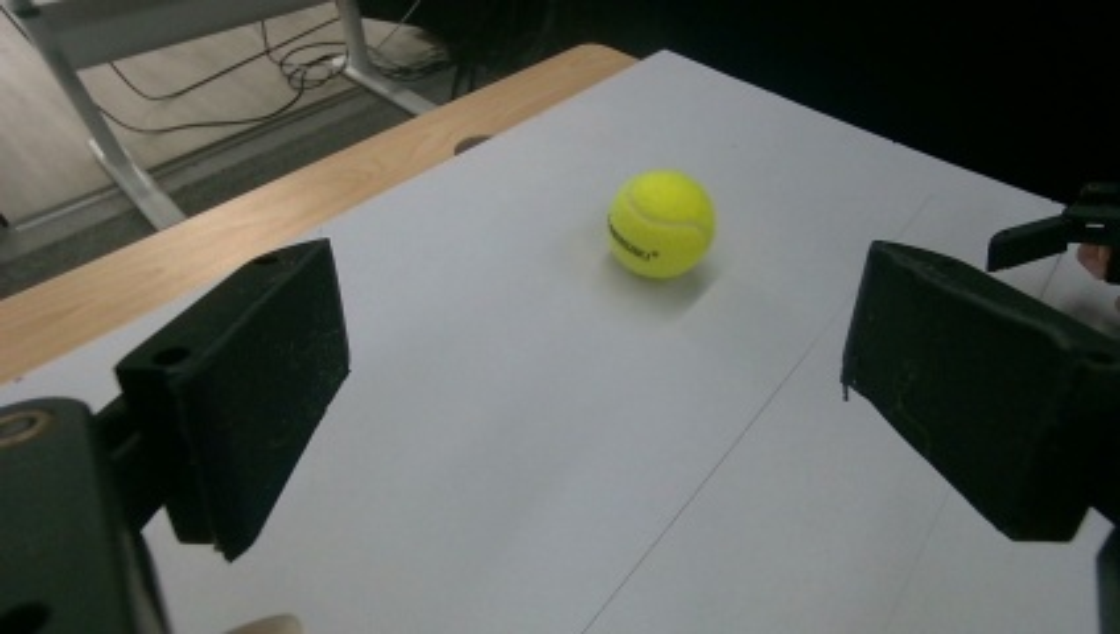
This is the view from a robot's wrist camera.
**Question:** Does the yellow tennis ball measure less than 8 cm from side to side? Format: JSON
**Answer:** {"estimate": true}

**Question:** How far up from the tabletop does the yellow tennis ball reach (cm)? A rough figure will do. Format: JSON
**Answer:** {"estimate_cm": 6}

